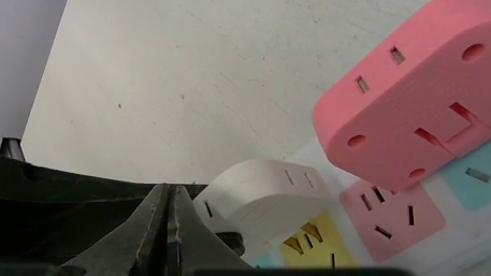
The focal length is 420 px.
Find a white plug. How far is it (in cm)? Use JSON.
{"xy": [262, 200], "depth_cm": 15.6}
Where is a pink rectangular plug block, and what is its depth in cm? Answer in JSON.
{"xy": [446, 82], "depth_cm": 12.2}
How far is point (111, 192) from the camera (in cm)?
15.9
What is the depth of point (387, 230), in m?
0.174
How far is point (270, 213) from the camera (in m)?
0.167
